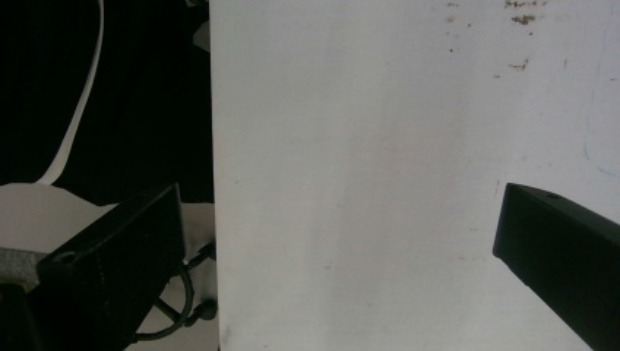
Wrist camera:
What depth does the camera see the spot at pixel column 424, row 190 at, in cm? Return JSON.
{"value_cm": 26.4}

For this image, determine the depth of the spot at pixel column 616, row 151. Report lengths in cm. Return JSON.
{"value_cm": 25.2}

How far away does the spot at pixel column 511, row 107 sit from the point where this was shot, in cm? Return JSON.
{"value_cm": 24.8}

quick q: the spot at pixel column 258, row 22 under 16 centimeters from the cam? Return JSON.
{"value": false}

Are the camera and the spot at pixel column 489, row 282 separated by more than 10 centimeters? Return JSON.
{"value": true}

